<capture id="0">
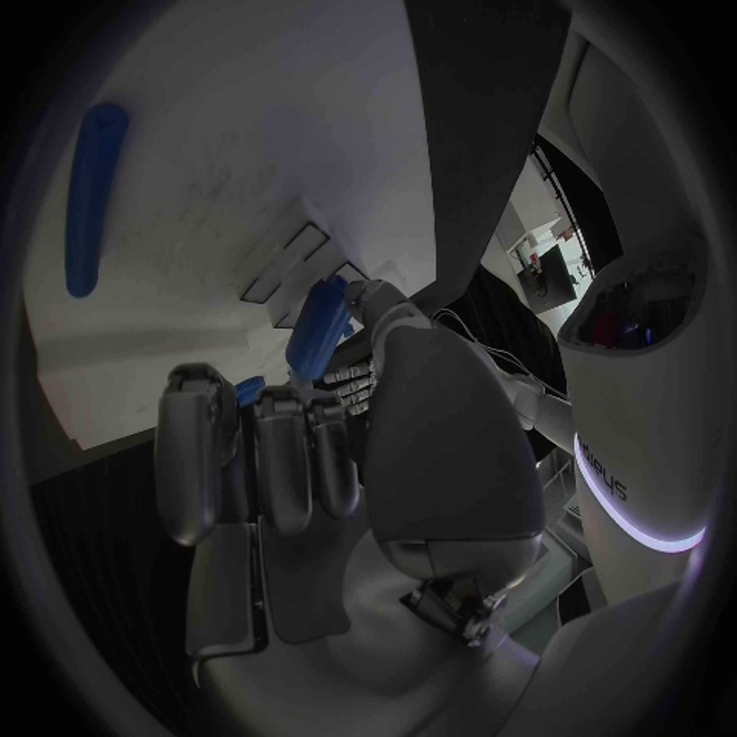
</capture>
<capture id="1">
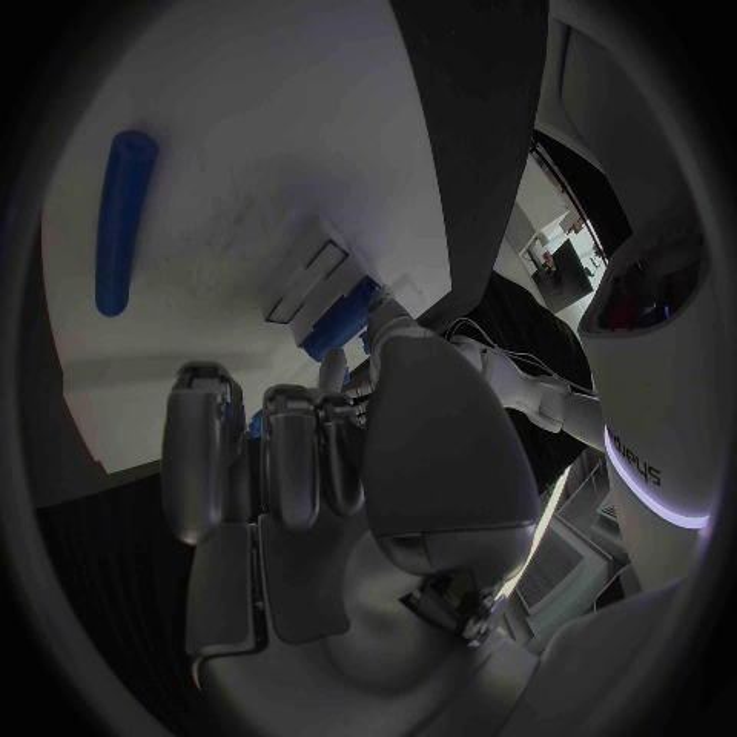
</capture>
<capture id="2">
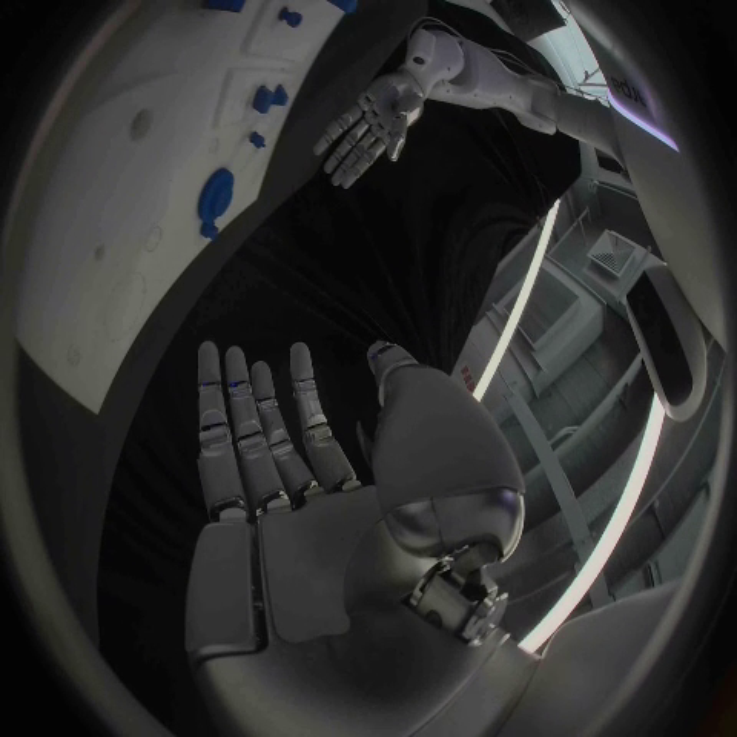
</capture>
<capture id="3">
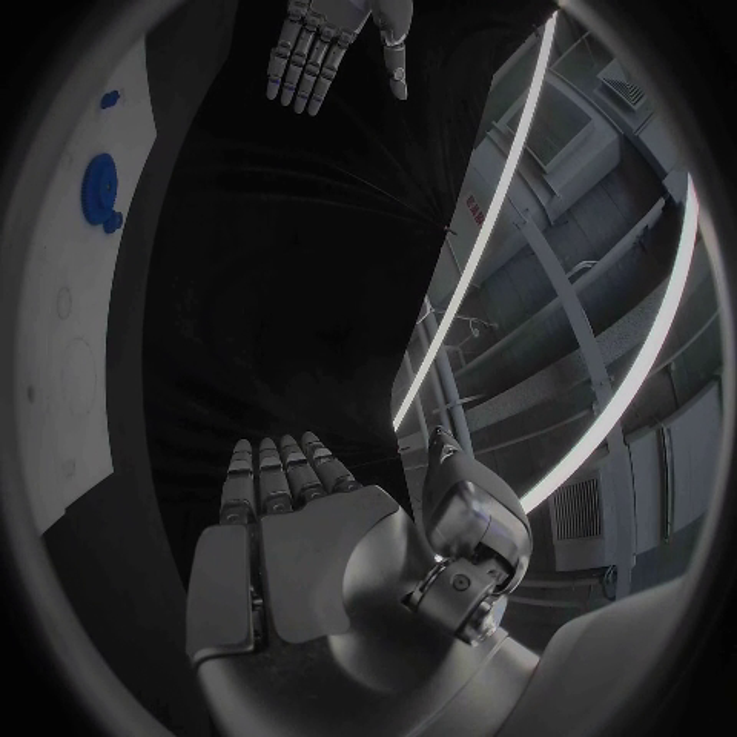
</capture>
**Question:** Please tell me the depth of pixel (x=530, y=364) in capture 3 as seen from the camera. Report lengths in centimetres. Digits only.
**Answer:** 186.3

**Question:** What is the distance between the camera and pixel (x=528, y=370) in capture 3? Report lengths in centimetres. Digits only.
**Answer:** 189.4

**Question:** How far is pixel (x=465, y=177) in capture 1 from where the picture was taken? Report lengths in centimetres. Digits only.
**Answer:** 11.3

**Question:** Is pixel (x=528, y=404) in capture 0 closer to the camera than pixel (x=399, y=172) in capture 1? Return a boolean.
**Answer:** false

